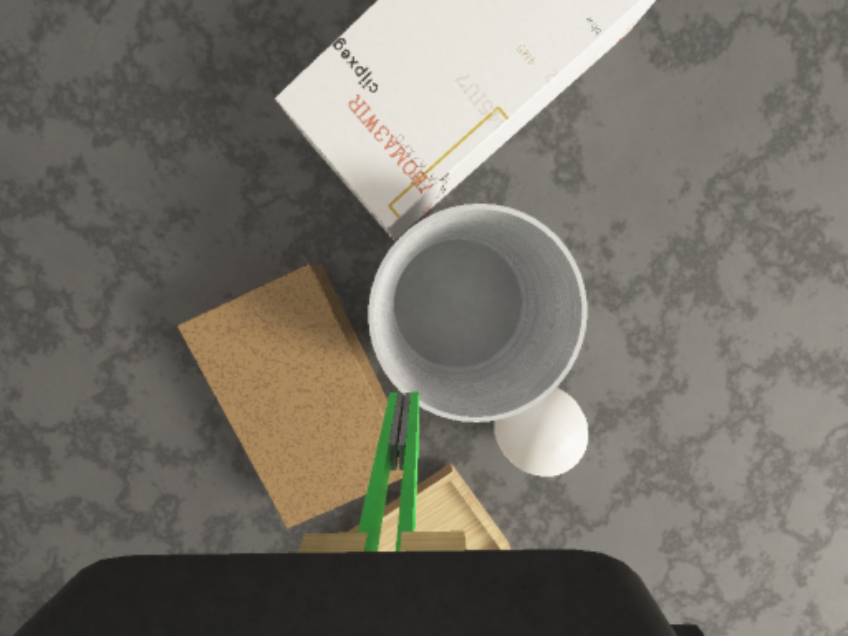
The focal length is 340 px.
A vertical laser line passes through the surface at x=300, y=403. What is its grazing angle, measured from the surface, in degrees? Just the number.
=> 90
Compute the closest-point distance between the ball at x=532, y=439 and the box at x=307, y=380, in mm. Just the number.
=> 69
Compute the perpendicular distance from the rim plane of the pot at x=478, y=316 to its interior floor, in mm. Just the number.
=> 93
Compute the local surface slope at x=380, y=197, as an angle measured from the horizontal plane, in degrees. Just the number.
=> 0
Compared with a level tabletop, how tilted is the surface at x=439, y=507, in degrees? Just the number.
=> 0
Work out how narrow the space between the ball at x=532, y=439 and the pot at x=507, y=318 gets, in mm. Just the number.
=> 19
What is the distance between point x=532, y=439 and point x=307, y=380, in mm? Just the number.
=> 164
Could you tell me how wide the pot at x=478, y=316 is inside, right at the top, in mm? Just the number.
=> 112
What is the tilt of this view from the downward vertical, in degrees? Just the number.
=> 6
